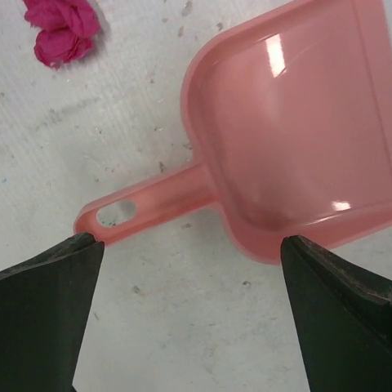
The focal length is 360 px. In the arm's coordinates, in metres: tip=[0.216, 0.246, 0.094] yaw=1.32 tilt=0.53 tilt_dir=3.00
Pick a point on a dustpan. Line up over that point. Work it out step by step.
Dustpan: pixel (302, 122)
Going straight down, the gripper lands at: (196, 199)
Offset right in the picture ≈ 0.062 m
Offset up in the picture ≈ 0.036 m
Picture right, in the arm's axes = (cos(yaw), sin(yaw)) = (cos(1.32), sin(1.32)) = (0.248, 0.969)
Picture up, in the arm's axes = (-sin(yaw), cos(yaw)) = (-0.969, 0.248)
Move = offset right × picture right + offset up × picture up = 0.062 × (0.248, 0.969) + 0.036 × (-0.969, 0.248) = (-0.020, 0.069) m
Goal = tip + move = (0.216, 0.246) + (-0.020, 0.069) = (0.196, 0.315) m
Length of the move = √((-0.020)² + 0.069²) = 0.072 m
Lined up to begin with (within 0.02 m)? 0.072 ≥ 0.02, so no
